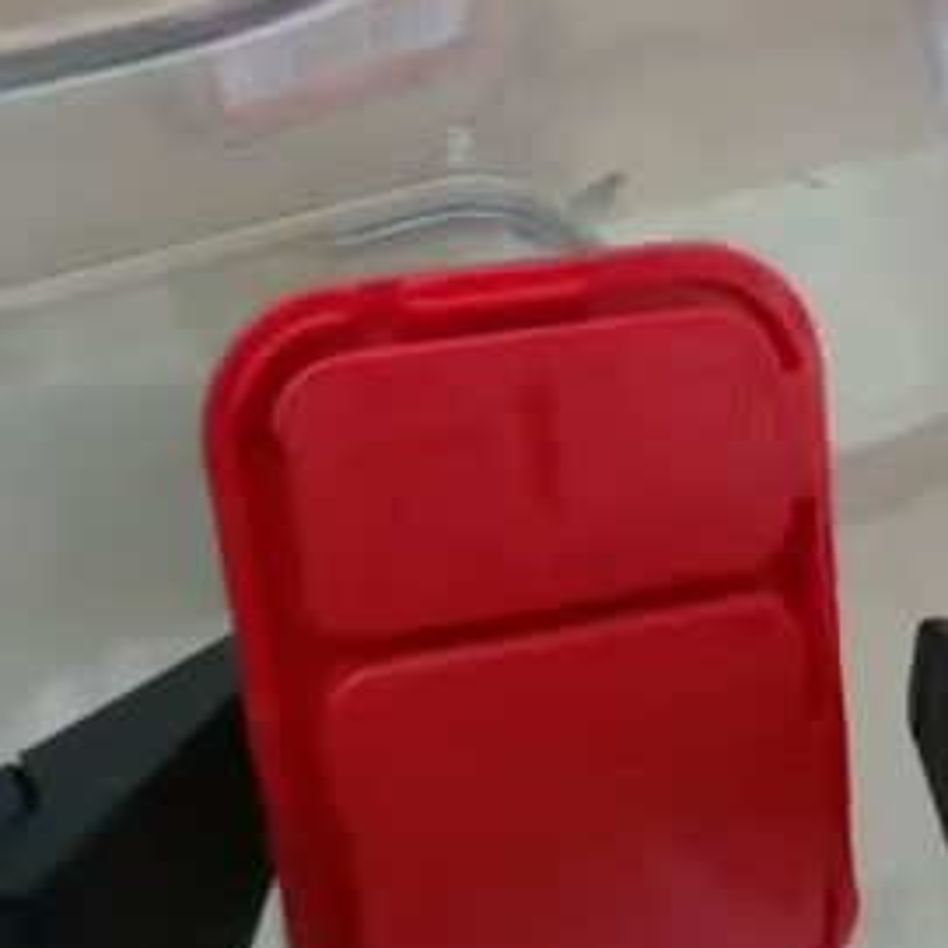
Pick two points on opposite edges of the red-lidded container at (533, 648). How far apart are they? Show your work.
Physical span ~ 4.6 cm
Edge pixels: (246, 707), (836, 630)
Span in the image = sqrt((836 - 246)**2 + (707 - 630)**2) = 595 px
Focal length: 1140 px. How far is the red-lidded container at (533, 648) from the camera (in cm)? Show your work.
Distance = focal length * physical span / span in the image = 1140 * 4.6 / 595 = 8.8 cm
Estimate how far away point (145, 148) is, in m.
0.154
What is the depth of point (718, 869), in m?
0.090
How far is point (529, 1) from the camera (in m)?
0.162
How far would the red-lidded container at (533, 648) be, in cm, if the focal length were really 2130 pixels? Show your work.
Distance = focal length * physical span / span in the image = 2130 * 4.6 / 595 = 16.5 cm
